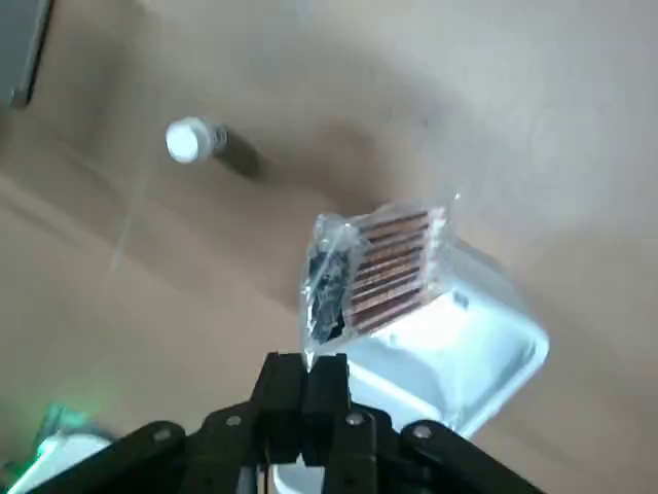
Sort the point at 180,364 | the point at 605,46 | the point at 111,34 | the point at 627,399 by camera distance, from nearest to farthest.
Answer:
the point at 605,46 → the point at 111,34 → the point at 627,399 → the point at 180,364

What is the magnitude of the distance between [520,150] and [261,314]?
0.31 metres

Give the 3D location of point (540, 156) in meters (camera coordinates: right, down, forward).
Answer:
(0.180, -0.082, 0.342)

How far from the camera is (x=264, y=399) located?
11.0cm

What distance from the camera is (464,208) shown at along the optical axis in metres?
0.37

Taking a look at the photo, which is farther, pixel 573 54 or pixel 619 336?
pixel 619 336

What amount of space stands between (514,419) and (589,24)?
1.286 ft

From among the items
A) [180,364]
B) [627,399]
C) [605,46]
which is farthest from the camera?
[180,364]

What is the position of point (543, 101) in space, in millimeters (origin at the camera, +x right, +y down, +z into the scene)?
(175, -124, 327)

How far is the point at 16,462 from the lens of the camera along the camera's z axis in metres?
0.65

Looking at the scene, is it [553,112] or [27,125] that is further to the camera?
[27,125]

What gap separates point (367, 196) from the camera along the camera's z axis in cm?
38.3

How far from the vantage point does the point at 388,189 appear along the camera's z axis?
0.38 meters

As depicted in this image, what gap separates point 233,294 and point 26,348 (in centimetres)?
33.9

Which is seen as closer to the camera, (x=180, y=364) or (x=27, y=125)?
(x=27, y=125)

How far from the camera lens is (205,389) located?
0.52 m

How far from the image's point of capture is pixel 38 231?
0.47 meters

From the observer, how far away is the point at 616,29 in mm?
300

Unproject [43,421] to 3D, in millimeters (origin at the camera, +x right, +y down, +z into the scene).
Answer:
(-440, 259, 601)

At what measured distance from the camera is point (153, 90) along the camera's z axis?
382 millimetres

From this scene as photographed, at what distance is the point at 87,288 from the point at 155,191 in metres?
0.17

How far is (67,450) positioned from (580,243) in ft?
2.34

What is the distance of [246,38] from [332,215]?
0.581 feet
